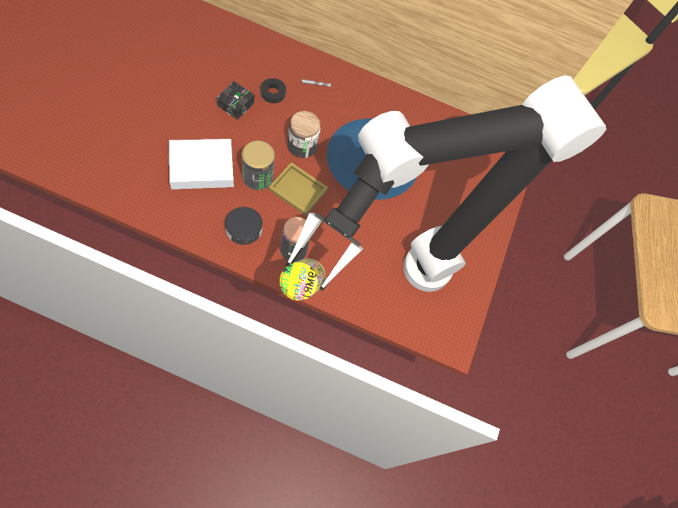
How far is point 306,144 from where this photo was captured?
55.71 inches

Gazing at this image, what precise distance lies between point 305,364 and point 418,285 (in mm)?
404

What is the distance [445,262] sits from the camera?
1.27m

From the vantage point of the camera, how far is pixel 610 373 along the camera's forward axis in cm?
205.8

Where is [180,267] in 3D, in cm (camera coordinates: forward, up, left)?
(199.5, -4.8, 53.7)

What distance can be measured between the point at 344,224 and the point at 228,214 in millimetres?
444

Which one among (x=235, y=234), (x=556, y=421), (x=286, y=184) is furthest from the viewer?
(x=556, y=421)

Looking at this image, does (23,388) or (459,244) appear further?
(23,388)

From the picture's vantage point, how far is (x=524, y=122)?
88.8 centimetres

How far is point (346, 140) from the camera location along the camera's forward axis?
4.933 feet

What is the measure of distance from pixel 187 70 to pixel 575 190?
1.58 metres

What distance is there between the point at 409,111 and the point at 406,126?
0.64m

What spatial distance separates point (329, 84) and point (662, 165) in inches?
64.57

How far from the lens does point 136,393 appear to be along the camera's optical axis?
1818 mm

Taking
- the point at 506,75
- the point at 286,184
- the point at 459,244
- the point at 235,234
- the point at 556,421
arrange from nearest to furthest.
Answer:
the point at 459,244 → the point at 235,234 → the point at 286,184 → the point at 506,75 → the point at 556,421

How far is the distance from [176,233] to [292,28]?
85.2cm

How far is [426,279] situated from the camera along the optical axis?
1.35m

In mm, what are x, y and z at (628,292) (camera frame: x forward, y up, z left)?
(2195, -144, -1082)

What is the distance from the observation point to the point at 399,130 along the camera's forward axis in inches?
37.81

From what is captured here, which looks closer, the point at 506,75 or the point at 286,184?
the point at 286,184

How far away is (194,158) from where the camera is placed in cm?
139.3

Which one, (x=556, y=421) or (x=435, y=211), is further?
(x=556, y=421)

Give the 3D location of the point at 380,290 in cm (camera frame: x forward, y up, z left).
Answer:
(136.5, -8.6, -9.6)
